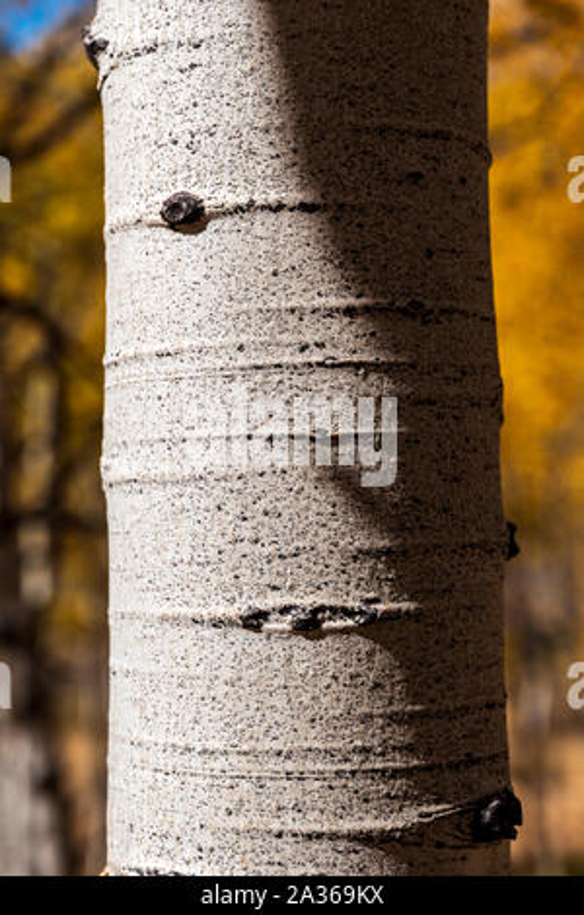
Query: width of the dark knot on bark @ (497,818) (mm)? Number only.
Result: 30
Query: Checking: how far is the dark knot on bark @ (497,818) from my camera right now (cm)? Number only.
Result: 84.8
